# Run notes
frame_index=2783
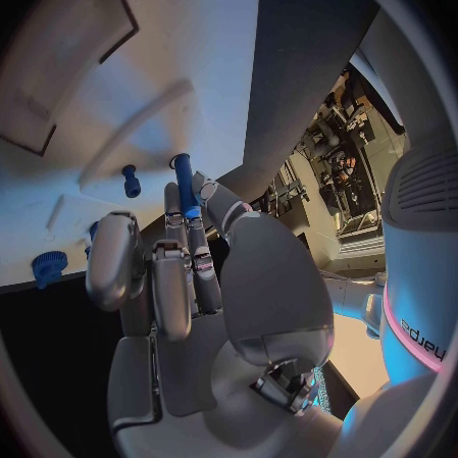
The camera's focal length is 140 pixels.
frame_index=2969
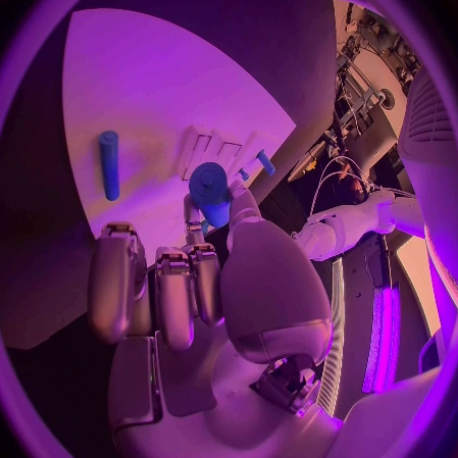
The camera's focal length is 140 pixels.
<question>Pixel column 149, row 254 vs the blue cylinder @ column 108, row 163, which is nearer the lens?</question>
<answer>blue cylinder @ column 108, row 163</answer>
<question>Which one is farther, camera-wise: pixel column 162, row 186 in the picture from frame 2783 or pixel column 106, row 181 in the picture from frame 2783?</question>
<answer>pixel column 162, row 186 in the picture from frame 2783</answer>
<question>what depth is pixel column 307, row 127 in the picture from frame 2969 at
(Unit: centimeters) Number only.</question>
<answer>34.4</answer>
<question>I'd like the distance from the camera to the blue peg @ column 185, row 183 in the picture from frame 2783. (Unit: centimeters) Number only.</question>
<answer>12.1</answer>
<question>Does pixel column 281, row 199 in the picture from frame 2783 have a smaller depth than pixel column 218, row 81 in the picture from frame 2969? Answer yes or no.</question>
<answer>no</answer>
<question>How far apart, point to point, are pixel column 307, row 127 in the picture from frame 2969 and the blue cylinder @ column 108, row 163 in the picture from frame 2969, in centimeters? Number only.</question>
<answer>47.8</answer>
